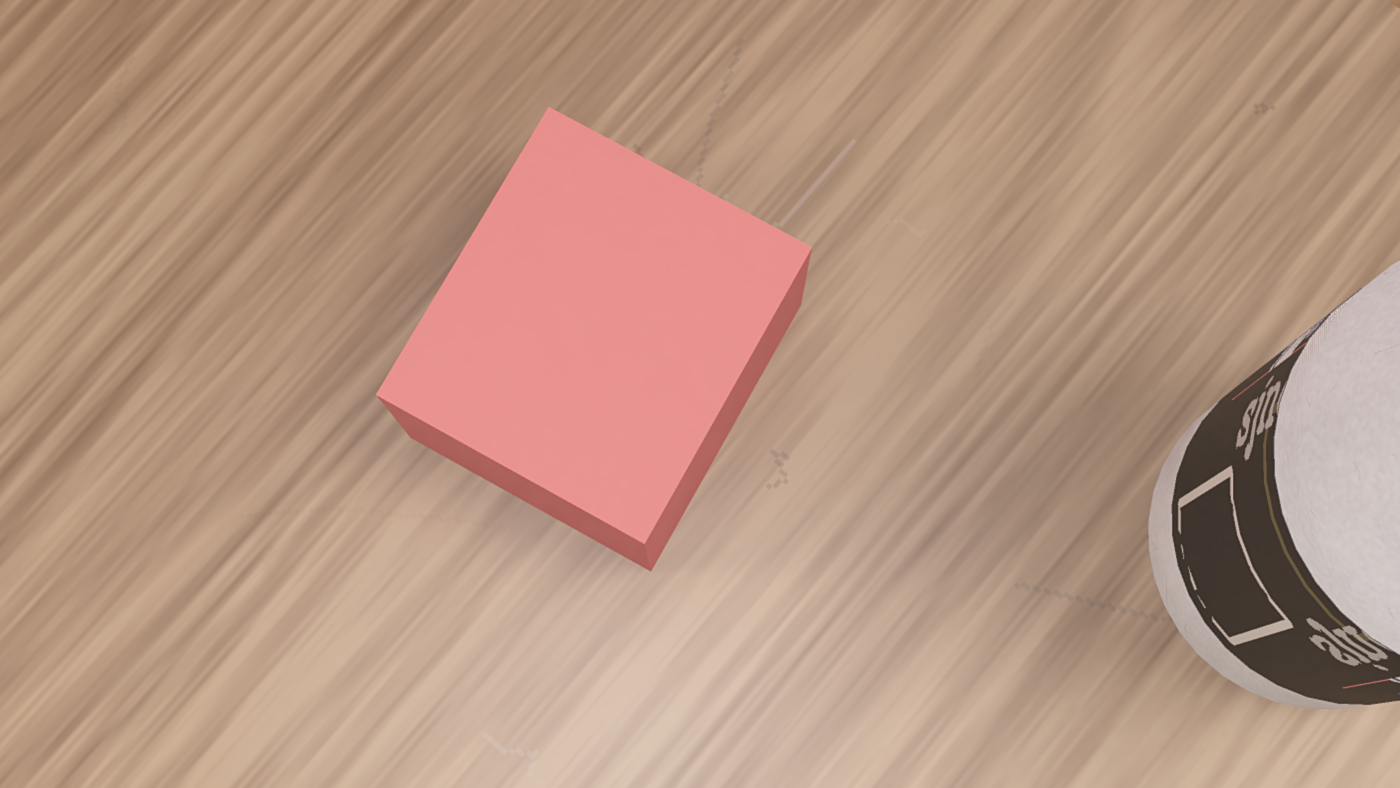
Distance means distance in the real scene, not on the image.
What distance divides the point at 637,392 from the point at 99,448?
0.277 feet

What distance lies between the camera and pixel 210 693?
284 millimetres

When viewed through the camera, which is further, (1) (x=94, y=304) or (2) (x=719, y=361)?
(1) (x=94, y=304)

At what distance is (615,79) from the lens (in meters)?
0.302

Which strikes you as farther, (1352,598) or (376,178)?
(376,178)

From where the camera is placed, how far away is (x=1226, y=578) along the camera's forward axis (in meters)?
0.252

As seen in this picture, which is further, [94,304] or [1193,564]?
[94,304]

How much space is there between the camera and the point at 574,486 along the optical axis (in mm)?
258

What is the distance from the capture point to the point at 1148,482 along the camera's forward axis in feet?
0.950

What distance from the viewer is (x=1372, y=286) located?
0.216 m

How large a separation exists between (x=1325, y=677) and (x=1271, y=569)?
2.4 centimetres

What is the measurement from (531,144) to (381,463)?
5.4 centimetres

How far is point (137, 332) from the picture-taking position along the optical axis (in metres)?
0.294

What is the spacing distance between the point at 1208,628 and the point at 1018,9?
97 mm

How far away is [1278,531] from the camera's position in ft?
0.742

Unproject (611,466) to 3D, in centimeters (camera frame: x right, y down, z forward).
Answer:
(-1.1, 0.9, 25.9)

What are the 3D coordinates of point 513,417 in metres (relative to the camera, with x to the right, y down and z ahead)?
(-0.024, 0.003, 0.260)

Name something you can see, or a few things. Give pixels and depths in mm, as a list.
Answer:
- block (598, 337): 262 mm
